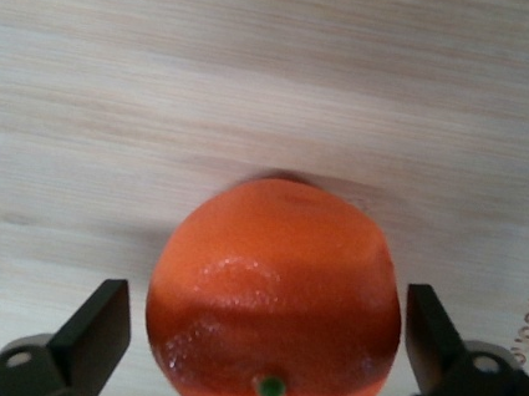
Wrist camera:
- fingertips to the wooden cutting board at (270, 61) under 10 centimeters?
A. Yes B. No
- A. Yes
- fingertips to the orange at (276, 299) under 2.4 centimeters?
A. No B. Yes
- A. No
